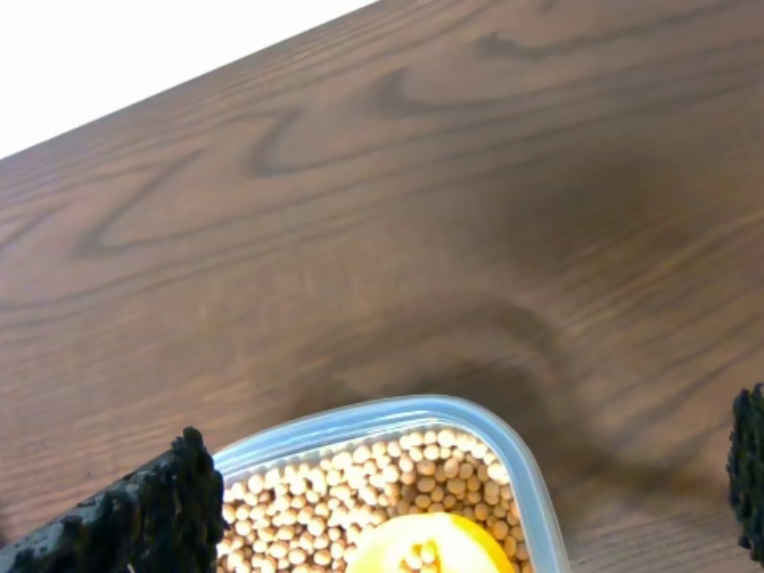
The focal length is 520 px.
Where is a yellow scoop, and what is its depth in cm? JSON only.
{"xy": [444, 538], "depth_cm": 17.8}
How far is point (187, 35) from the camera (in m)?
0.341
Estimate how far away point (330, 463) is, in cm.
21.9
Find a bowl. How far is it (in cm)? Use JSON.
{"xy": [309, 438], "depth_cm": 20.3}
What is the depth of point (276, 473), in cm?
21.9
